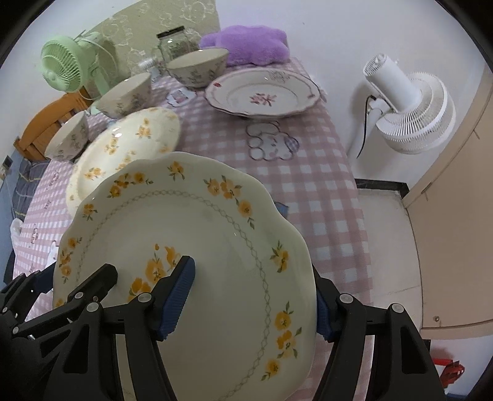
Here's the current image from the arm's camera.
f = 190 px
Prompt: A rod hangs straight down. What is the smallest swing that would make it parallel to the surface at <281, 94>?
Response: Approx. 84 deg.

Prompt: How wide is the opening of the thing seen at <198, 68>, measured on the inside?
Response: Approx. 11 centimetres.

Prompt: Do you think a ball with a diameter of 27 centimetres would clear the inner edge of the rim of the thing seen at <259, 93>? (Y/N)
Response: N.

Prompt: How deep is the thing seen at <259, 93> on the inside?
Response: Approx. 3 centimetres.

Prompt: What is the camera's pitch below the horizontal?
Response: Approx. 59 deg.

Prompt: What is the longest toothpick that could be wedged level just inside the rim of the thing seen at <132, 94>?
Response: Approx. 11 centimetres.

